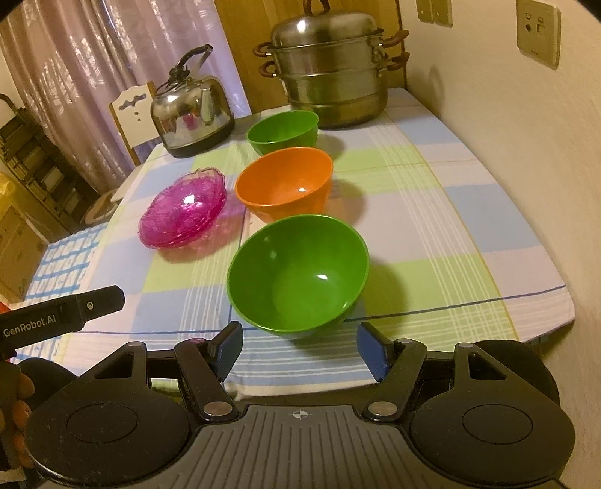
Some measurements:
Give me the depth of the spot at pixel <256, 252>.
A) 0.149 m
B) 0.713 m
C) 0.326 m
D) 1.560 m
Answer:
C) 0.326 m
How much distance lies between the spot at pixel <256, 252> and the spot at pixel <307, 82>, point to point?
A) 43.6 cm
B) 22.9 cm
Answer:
A) 43.6 cm
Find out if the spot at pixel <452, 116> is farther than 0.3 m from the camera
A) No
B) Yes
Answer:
B) Yes
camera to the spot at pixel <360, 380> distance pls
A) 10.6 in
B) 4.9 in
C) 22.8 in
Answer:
A) 10.6 in
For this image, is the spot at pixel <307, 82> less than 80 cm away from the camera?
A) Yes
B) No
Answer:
A) Yes
